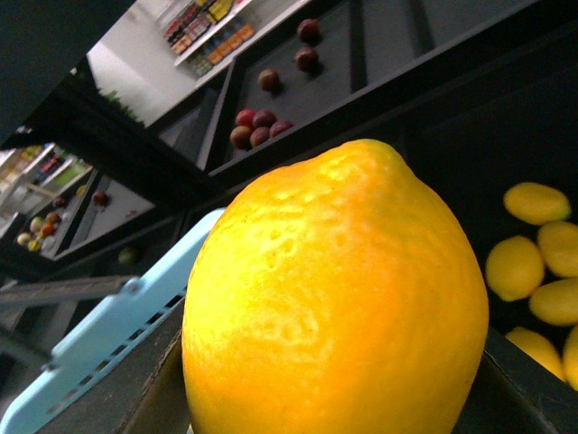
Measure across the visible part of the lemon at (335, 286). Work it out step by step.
Actual size ≈ 6.0 cm
Edges: (187, 286), (485, 286)
Size in pixels = 485 - 187 = 298 px
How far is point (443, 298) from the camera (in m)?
0.06
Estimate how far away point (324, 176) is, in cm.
7.0
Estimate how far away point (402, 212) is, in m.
0.07
